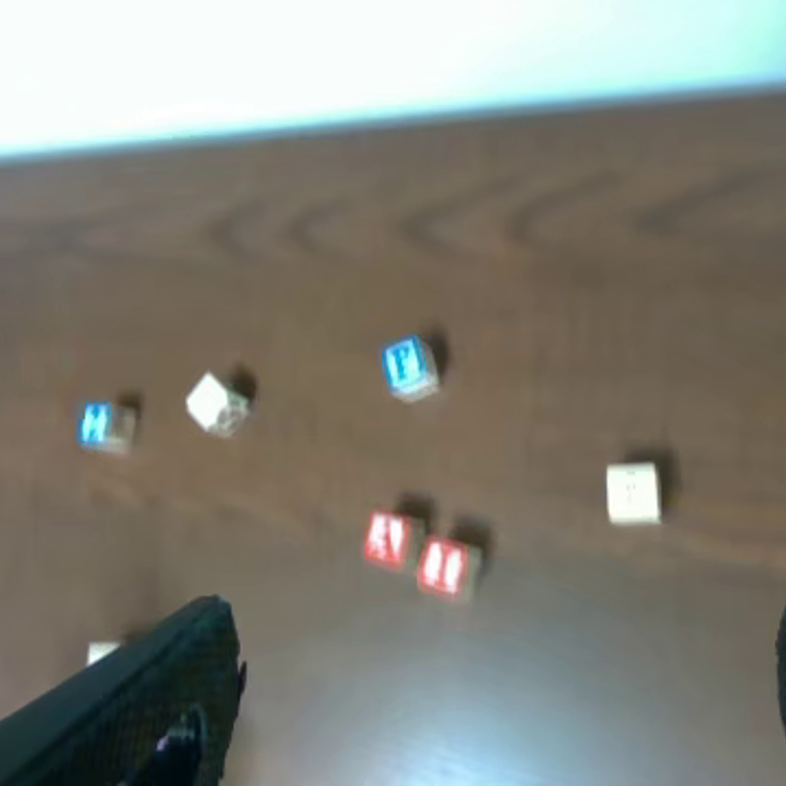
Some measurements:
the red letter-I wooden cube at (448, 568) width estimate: 3.9 centimetres
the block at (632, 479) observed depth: 44.8 centimetres
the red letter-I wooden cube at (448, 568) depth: 46.9 centimetres
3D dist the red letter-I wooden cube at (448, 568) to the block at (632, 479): 13.4 centimetres
